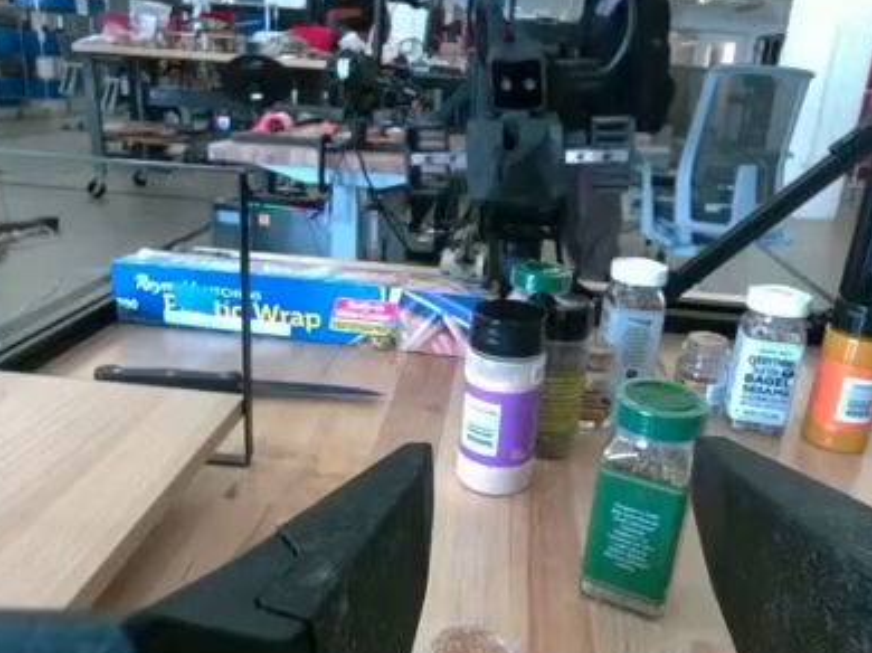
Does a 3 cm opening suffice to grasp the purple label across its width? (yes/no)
No.
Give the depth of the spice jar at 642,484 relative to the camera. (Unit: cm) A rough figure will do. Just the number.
32
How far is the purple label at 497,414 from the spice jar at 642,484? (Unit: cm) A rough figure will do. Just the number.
12
